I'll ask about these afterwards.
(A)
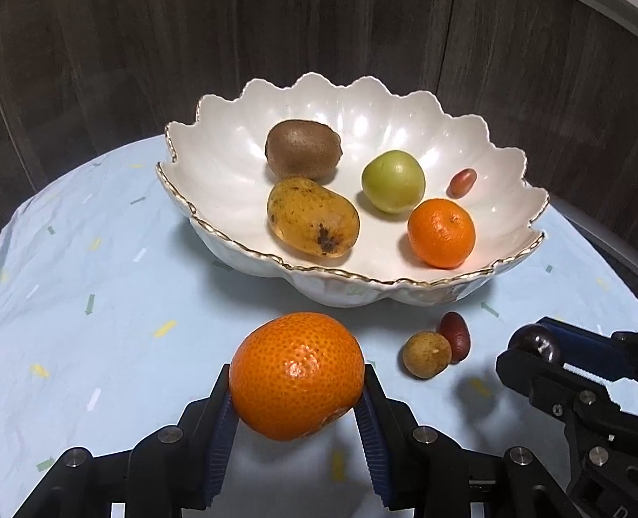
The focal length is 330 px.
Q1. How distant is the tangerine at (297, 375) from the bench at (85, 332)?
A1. About 6.4 inches

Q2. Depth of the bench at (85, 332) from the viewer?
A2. About 6.6 inches

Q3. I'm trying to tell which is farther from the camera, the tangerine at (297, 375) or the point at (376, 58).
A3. The point at (376, 58)

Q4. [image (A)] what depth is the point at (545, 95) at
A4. About 13.4 inches

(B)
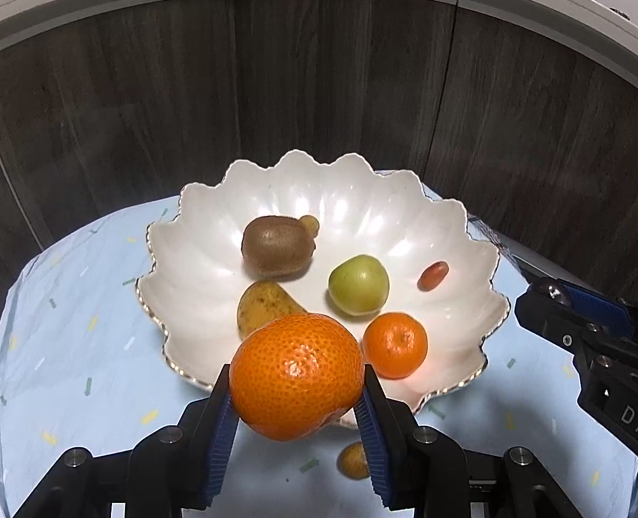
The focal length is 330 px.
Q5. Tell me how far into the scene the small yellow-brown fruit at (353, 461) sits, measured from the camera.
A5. About 6.8 inches

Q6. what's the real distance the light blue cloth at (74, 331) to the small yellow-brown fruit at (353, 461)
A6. About 10.1 inches

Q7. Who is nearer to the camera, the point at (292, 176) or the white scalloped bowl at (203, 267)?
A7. The white scalloped bowl at (203, 267)

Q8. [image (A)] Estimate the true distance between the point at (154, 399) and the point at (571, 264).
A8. About 13.5 inches

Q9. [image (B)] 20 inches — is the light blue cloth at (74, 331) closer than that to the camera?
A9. Yes

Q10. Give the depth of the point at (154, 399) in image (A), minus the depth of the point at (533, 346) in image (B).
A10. -4.4 inches

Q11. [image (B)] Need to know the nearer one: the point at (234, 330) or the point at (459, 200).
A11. The point at (234, 330)

